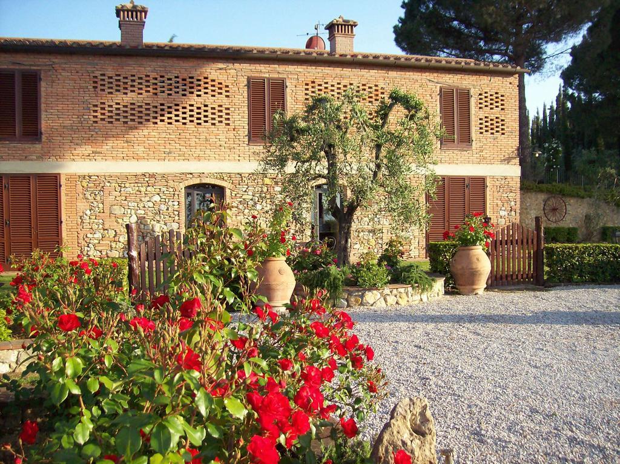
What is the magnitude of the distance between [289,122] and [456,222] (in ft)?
25.4

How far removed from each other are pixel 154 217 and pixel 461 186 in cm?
814

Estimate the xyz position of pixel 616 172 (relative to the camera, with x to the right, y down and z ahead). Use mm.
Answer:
(11591, -2270, 20062)

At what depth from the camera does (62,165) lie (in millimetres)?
12359

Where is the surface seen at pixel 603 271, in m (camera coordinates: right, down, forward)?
(5.51, 0.75, 9.95)

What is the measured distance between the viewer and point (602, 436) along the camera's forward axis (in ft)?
10.6

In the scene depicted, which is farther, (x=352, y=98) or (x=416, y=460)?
(x=352, y=98)

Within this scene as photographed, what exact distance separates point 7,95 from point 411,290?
10.4 m

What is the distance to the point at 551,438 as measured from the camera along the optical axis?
318cm

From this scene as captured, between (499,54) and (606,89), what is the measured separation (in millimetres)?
5741

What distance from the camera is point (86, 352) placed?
5.96 ft

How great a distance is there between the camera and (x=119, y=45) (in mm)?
12641

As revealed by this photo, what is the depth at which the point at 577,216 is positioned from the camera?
736 inches

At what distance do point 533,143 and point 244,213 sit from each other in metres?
24.8

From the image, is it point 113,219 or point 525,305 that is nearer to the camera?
point 525,305

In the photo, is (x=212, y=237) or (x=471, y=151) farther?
(x=471, y=151)

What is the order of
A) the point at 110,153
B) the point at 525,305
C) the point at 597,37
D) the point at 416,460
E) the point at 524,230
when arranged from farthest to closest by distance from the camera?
the point at 597,37 → the point at 110,153 → the point at 524,230 → the point at 525,305 → the point at 416,460

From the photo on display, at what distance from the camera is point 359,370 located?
2.78 meters

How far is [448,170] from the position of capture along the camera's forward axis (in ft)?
47.2

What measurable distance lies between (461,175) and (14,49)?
11455mm

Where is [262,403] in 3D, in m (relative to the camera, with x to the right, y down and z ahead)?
(-0.14, 0.50, 1.53)

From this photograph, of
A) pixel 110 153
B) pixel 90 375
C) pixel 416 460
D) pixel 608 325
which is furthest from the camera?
pixel 110 153

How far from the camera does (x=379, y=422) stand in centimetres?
340
